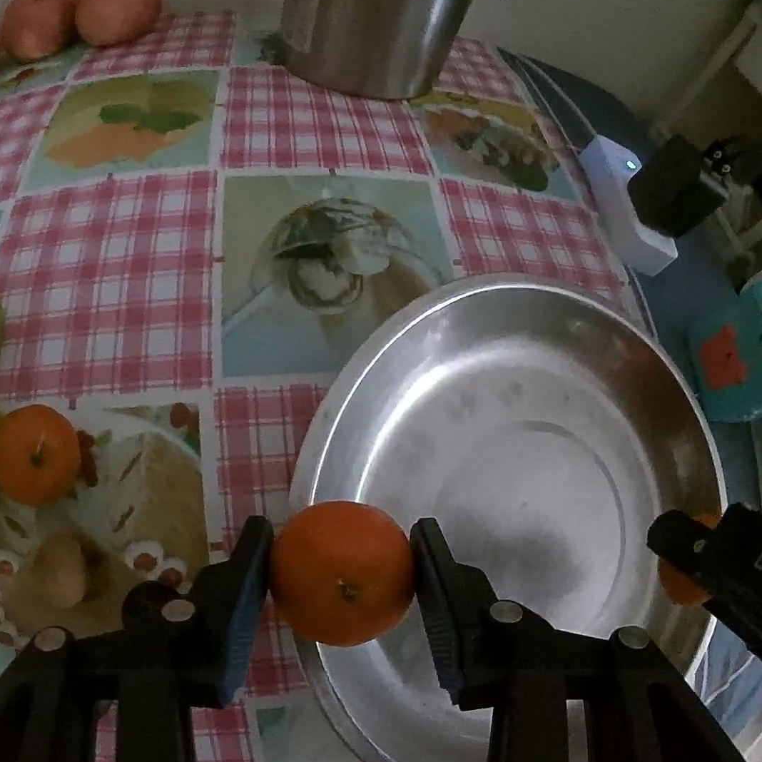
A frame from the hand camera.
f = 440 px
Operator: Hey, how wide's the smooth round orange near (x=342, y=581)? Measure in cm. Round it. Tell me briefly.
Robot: Maybe 3 cm.
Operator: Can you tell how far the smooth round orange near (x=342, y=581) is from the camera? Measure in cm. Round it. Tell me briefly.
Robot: That's 9 cm.
